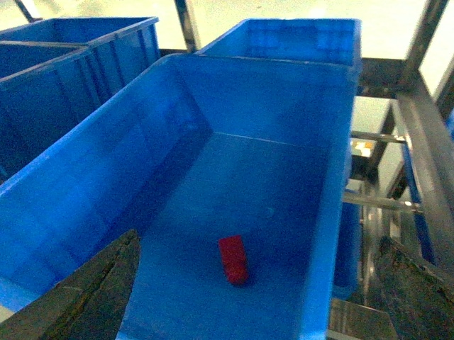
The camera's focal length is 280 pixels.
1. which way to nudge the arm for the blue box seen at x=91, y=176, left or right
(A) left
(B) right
(A) left
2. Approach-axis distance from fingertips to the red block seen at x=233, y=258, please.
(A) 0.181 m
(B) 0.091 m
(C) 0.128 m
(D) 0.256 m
(A) 0.181 m
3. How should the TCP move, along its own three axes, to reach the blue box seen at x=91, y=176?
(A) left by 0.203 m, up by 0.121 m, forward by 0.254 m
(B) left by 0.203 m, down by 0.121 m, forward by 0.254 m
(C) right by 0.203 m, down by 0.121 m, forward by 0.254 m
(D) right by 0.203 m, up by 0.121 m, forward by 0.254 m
(B) left by 0.203 m, down by 0.121 m, forward by 0.254 m
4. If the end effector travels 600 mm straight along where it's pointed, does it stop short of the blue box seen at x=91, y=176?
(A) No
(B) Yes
(A) No
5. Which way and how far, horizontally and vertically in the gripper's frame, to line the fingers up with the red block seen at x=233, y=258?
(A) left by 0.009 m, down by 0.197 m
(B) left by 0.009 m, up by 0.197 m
(A) left by 0.009 m, down by 0.197 m
